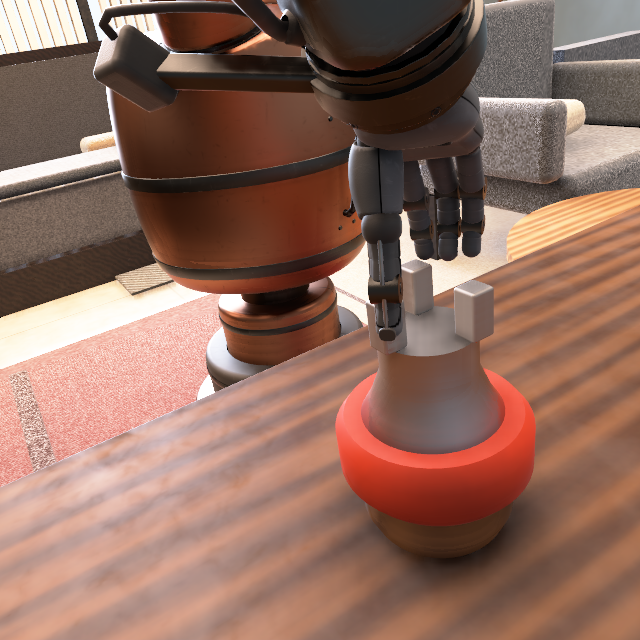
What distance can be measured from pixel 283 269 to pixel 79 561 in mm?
511

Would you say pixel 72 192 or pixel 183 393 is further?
pixel 72 192

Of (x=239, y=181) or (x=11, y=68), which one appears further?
(x=11, y=68)

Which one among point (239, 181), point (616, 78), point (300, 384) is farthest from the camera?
point (616, 78)

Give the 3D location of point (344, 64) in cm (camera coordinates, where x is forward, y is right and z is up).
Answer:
(17.7, 0.8, 7.9)

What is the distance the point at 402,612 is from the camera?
330 millimetres

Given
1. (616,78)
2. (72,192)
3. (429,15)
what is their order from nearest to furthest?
(429,15), (616,78), (72,192)

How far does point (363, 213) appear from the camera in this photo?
256mm

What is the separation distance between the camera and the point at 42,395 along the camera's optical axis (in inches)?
86.48

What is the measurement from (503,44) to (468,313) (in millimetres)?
2721

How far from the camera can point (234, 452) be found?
479mm

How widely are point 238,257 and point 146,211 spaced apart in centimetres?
15.8

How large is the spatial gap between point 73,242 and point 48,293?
312mm

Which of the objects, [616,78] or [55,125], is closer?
[616,78]

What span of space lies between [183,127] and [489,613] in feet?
2.135

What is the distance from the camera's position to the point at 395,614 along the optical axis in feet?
1.082

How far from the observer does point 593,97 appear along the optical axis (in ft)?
8.888

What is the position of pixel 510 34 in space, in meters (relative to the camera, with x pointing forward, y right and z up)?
(2.605, 0.870, 1.303)

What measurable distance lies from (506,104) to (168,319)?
1687 mm

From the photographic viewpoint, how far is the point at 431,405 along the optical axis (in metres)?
0.321

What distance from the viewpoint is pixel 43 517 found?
0.442 m

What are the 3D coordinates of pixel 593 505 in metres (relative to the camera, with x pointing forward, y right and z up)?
(0.379, 0.182, -0.123)

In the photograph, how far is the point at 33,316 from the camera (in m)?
2.976
